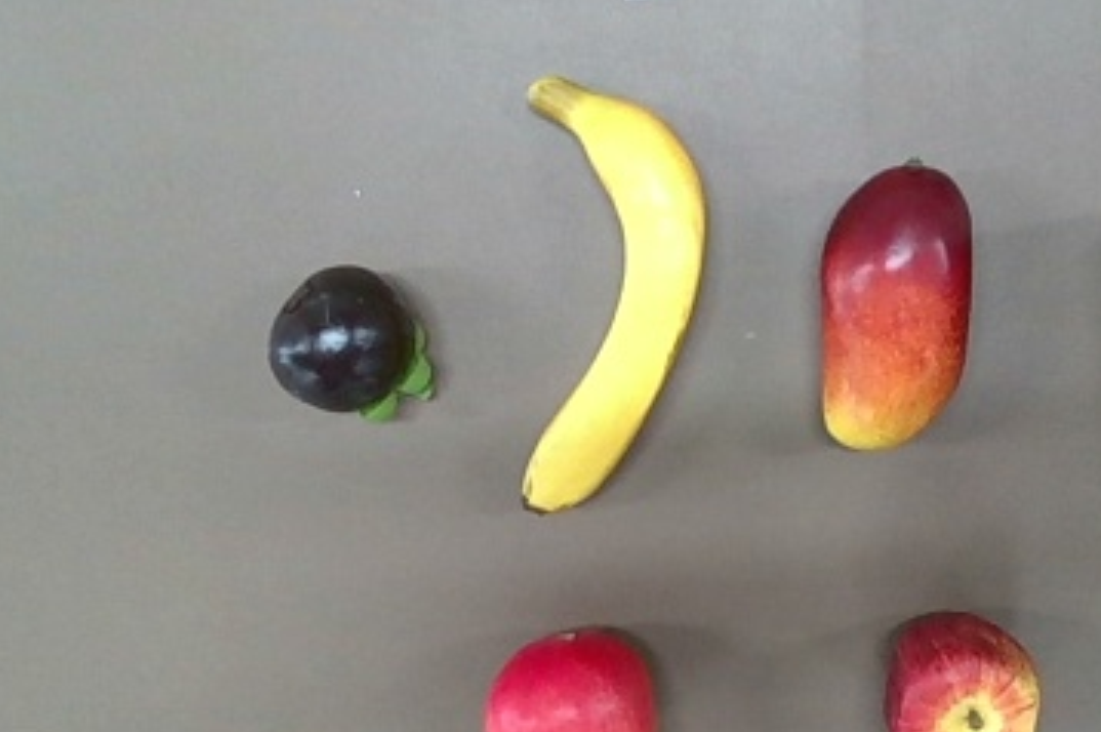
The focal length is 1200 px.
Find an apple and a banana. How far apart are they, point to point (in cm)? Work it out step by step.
Apple: at (964, 690), depth ≈ 50.3 cm
Banana: at (644, 164), depth ≈ 49.8 cm
Offset across the image ≈ 25.9 cm
Depth offset = 50.3 - 49.8 = 0.5 cm
Total distance = sqrt(offset across the image^2 + depth offset^2) = sqrt(25.9^2 + 0.5^2) = 25.9 cm
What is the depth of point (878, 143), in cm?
52.4
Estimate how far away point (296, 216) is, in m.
0.534
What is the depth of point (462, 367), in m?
0.545
